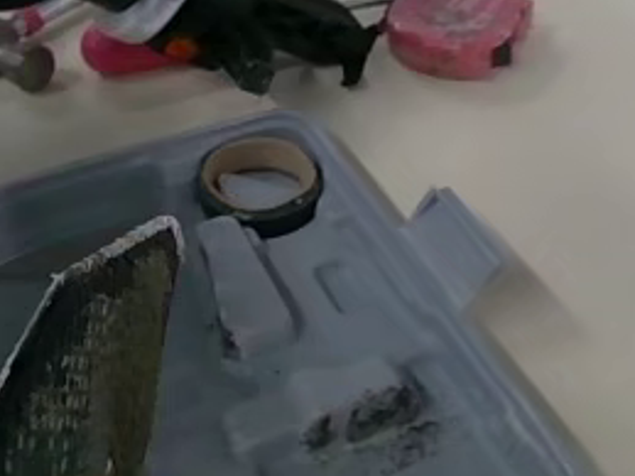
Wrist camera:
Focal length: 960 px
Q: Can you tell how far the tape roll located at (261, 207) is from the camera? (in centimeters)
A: about 33.2 cm
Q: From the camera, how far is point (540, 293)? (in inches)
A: about 12.6 in
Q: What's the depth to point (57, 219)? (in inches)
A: about 12.8 in
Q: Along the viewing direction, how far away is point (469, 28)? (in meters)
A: about 0.414 m
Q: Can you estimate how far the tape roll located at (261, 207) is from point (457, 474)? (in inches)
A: about 4.8 in
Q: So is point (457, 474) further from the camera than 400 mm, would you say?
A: no
